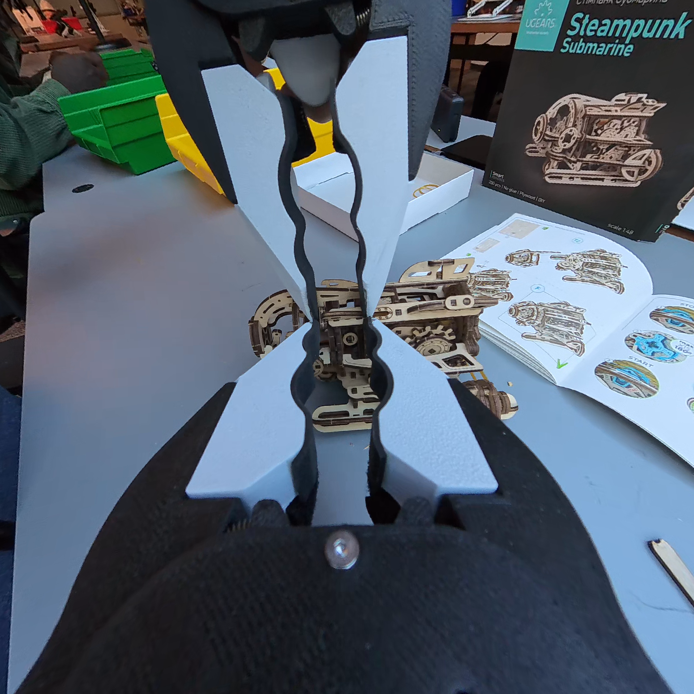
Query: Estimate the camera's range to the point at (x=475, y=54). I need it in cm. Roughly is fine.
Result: Roughly 152 cm.
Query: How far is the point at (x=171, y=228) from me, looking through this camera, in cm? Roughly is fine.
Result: Roughly 39 cm.
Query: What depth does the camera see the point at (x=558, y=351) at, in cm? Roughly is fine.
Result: Roughly 21 cm.
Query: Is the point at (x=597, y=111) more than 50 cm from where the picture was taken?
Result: Nope.
